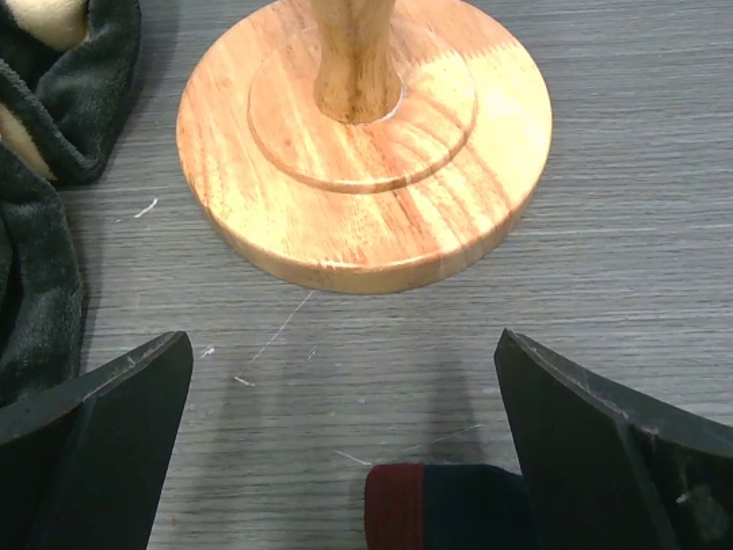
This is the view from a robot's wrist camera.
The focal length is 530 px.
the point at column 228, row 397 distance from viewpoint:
18.6 centimetres
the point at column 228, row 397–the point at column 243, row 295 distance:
3.9 centimetres
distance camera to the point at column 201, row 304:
20.2 centimetres
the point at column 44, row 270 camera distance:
18.5 centimetres
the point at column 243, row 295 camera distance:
20.3 centimetres
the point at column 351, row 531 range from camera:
16.6 centimetres
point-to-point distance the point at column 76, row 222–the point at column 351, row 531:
16.5 centimetres
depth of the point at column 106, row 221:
21.9 centimetres
